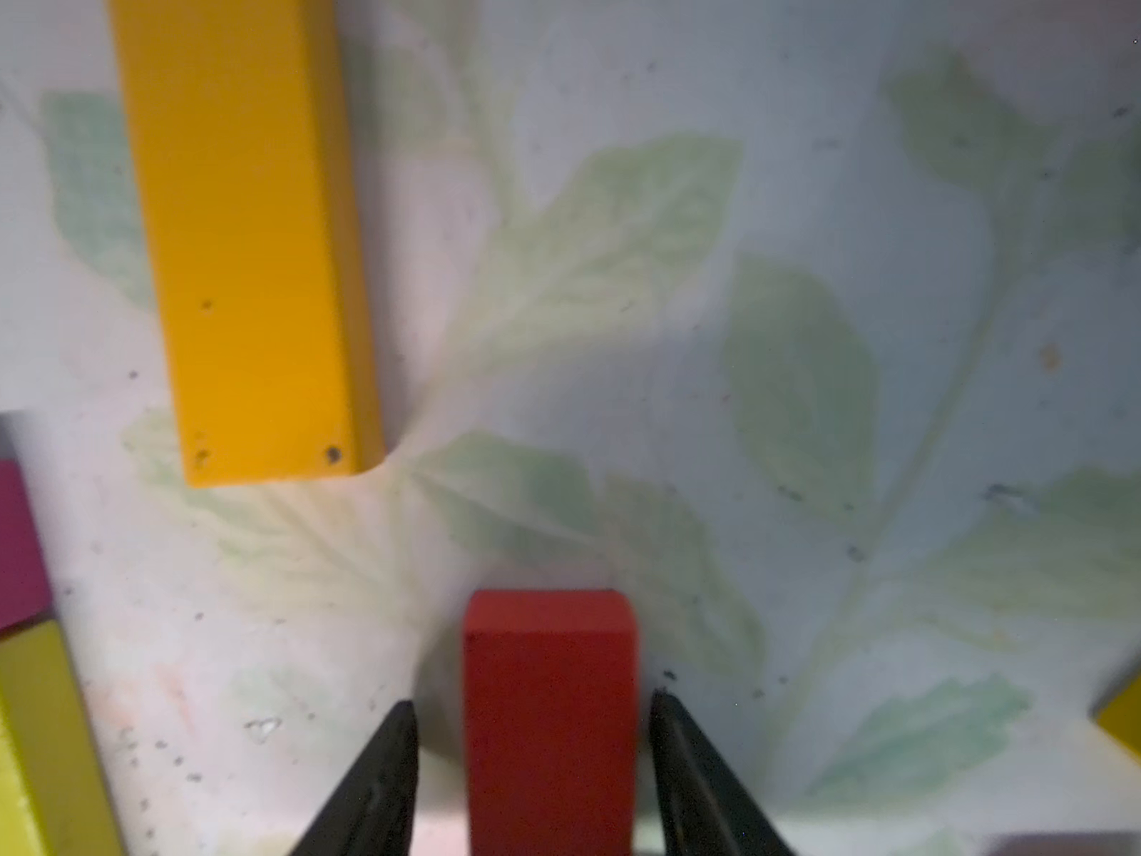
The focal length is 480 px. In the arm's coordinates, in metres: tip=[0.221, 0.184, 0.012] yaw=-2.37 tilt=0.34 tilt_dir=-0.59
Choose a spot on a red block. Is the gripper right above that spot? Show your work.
Red block: at (549, 712)
Where the gripper would land: (539, 713)
Error right in the image ≈ 0.002 m
Error up in the image ≈ 0.009 m
Image right, in the arm's axes = (cos(yaw), sin(yaw)) = (cos(-2.37), sin(-2.37)) = (-0.717, -0.697)
Image up, in the arm's axes = (-sin(yaw), cos(yaw)) = (0.697, -0.717)
Move = error right · image right + error up · image up = 0.002 · (-0.717, -0.697) + 0.009 · (0.697, -0.717) = (0.005, -0.008) m
Goal = tip + move = (0.221, 0.184) + (0.005, -0.008) = (0.226, 0.176) m
Length of the move = √(0.005² + (-0.008)²) = 0.009 m
Lined up (within 0.02 m)? 0.009 < 0.02, so yes
